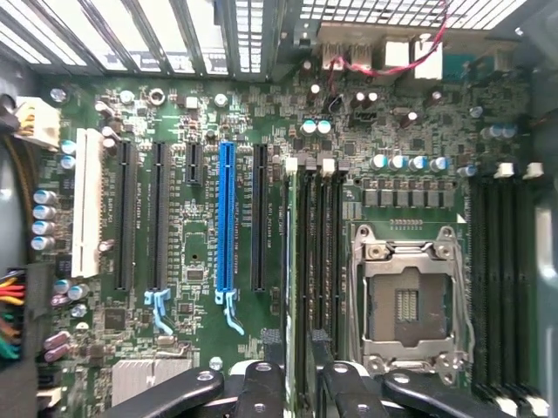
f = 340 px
(1) Find the distance between the motherboard located at x=192, y=261 and the camera. Report lengths in cm.
Solution: Somewhere near 21.2 cm.
(2) Estimate how far from the lens pixel x=506, y=23 is. Report lengths in cm.
Solution: Maybe 18.8 cm.
(3) Range to pixel x=61, y=374, in cm?
Solution: Looks like 20.2 cm.
(4) How far is pixel x=213, y=174 from me, looking through this camera, in cm?
Solution: Looks like 21.6 cm.
(5) Is distance camera to pixel x=134, y=212 smaller than 50 cm? Reply YES or NO.
Solution: YES.
(6) depth from camera for pixel x=105, y=298
Report lengths in cm.
Solution: Close to 20.7 cm.
(7) Tell me how far into the scene pixel x=132, y=50 sits, measured from the camera. Report lengths in cm.
Solution: The depth is 18.5 cm.
